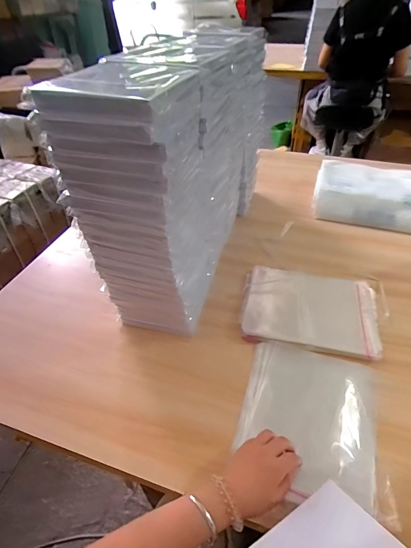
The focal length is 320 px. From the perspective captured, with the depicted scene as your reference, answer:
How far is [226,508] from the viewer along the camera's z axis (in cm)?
37.9

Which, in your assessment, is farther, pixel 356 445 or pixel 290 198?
pixel 290 198

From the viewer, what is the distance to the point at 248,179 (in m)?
0.881

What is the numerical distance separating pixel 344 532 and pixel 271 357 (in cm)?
26.4

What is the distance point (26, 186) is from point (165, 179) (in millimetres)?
1308

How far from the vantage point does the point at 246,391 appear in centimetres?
54.3

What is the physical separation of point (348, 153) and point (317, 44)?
2.427 ft

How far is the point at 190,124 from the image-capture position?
428mm

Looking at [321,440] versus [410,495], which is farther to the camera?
[321,440]

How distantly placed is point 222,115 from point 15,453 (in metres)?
1.353

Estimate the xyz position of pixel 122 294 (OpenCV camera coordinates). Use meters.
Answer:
(-0.155, 0.038, 0.598)

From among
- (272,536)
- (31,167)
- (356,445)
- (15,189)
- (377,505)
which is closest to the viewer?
(272,536)

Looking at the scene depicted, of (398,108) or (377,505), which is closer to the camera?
(377,505)

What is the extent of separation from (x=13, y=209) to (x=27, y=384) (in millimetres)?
890

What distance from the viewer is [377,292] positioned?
692 mm

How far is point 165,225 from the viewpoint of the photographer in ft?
1.408

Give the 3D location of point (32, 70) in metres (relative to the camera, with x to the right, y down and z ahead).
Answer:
(-1.133, -1.333, 2.084)

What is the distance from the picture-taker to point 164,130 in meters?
0.353

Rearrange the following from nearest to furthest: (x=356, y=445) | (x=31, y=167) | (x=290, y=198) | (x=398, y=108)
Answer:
(x=356, y=445), (x=290, y=198), (x=31, y=167), (x=398, y=108)

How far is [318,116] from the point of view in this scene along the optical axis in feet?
6.703

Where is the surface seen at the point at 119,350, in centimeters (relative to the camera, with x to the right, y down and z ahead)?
(-17.2, 15.2, 63.5)

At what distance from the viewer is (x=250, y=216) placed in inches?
37.10

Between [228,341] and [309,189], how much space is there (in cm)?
64.5
